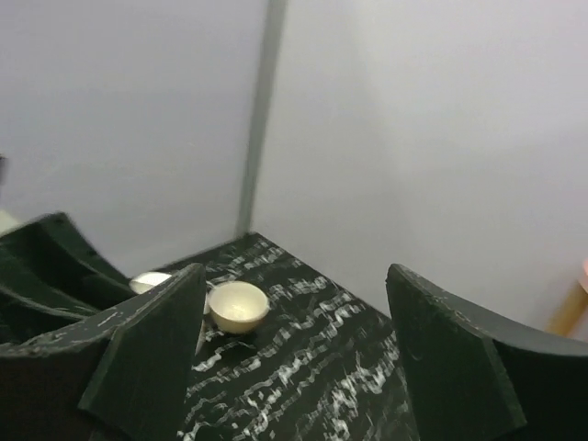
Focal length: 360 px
| the bowl at (240, 305) z distance from camera | 73.6 cm |
| the bowl at (240, 305) width, estimated | 11.2 cm |
